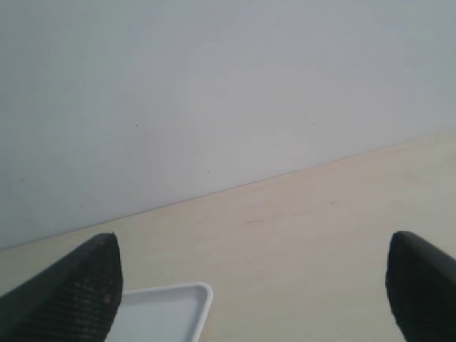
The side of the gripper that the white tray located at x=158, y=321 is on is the left.
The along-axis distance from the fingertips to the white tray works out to 25.4 cm.
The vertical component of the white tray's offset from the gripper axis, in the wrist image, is 26.6 cm down.
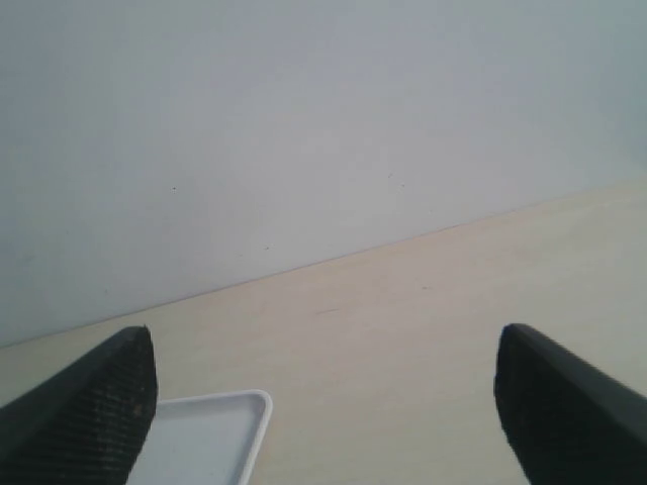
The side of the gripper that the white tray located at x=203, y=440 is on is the left.
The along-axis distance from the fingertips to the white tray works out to 25.4 cm.
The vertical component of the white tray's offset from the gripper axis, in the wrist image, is 26.6 cm down.
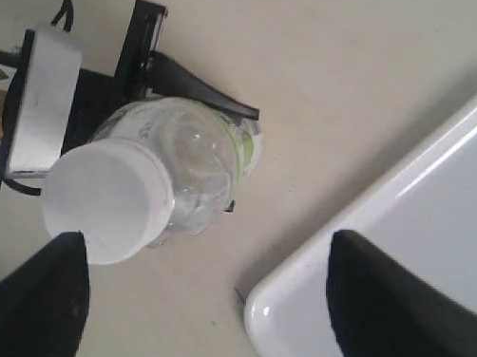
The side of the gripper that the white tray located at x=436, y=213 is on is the right.
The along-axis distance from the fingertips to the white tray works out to 16.4 cm.
